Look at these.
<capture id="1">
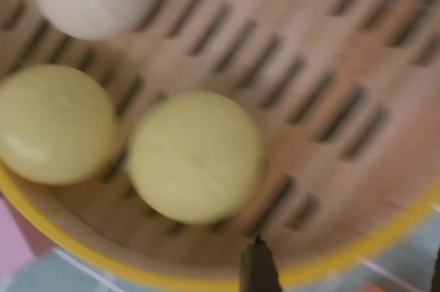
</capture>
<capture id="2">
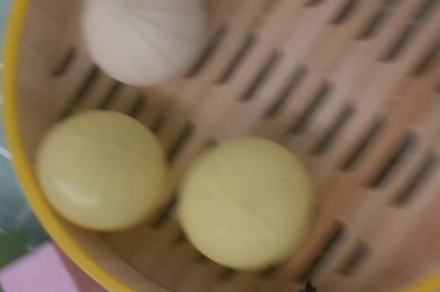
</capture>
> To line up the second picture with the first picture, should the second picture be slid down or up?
Up
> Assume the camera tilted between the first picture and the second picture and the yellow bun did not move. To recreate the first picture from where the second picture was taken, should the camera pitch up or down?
Down
